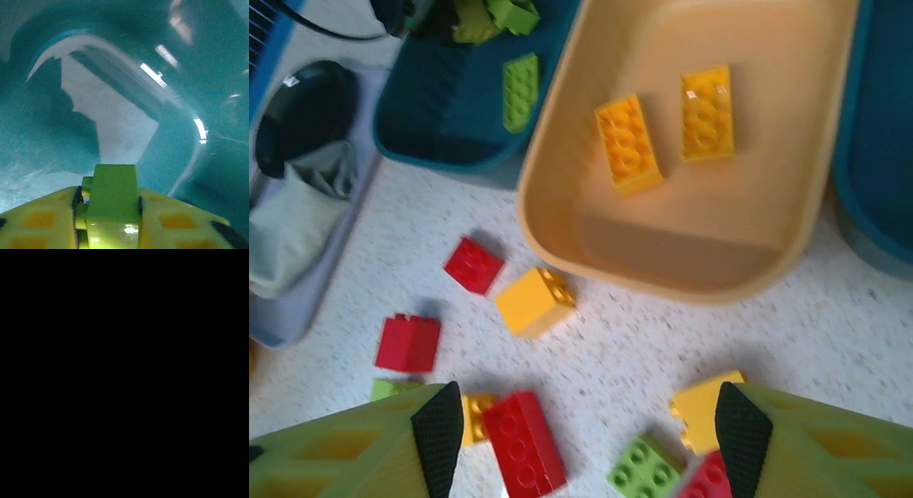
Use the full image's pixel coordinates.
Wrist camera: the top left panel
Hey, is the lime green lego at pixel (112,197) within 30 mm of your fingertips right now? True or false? true
